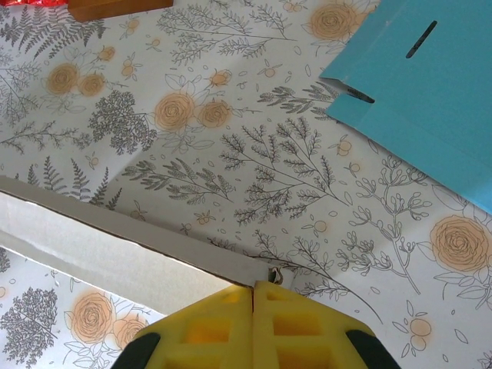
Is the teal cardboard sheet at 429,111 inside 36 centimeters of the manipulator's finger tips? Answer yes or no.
yes
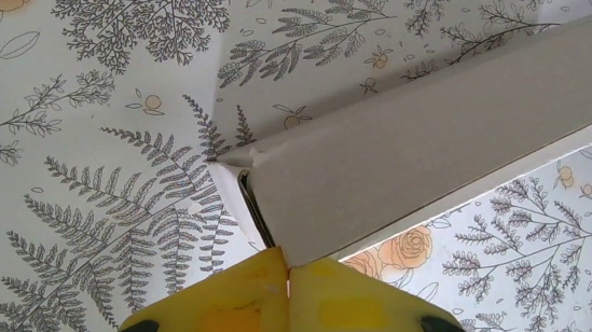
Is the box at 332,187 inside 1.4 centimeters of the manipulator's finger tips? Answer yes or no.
no
